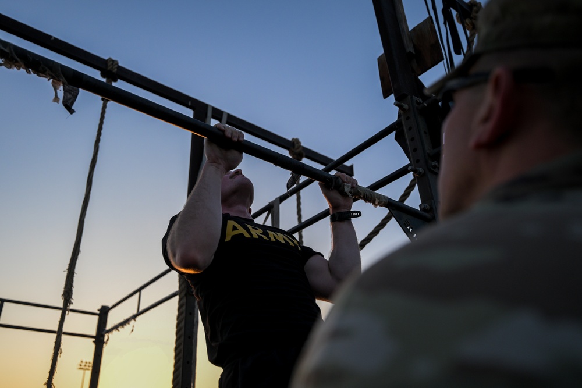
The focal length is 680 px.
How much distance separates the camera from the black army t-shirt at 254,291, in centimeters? ~254.6 cm
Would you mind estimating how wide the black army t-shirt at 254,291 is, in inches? ~19.7 in
